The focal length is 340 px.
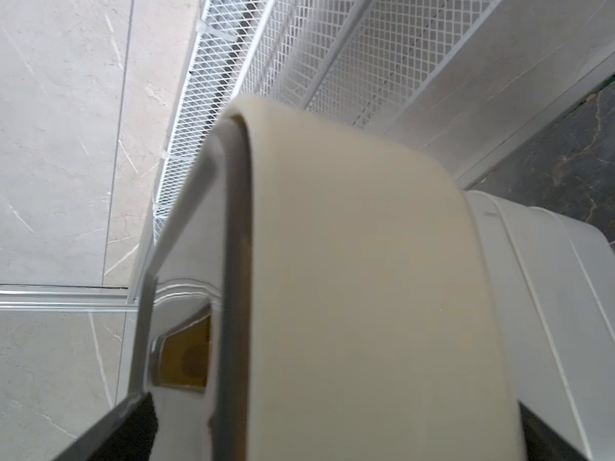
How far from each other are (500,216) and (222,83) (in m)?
0.261

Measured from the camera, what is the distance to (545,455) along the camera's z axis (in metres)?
0.072

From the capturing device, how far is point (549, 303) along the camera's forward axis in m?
0.142

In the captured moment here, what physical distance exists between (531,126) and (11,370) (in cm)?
89.0

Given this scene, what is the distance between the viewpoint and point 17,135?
375 millimetres

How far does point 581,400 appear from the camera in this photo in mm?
127

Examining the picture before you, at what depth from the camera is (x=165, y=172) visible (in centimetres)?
40.4

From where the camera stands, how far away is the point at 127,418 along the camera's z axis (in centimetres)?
8.6

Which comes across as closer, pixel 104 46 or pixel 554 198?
pixel 104 46

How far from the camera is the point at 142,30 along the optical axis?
0.979 feet

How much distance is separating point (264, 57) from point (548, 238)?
0.236m

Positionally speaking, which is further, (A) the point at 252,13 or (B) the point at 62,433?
(B) the point at 62,433

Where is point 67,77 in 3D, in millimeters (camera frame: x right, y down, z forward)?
(-220, -133, 325)

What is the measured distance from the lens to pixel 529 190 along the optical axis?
0.439 metres

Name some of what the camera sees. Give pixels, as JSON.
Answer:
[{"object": "cream tissue box", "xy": [374, 304]}]

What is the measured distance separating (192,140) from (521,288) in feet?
1.090

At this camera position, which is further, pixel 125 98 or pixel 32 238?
pixel 32 238

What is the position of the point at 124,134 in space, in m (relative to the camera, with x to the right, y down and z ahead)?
(-0.202, -0.101, 0.392)
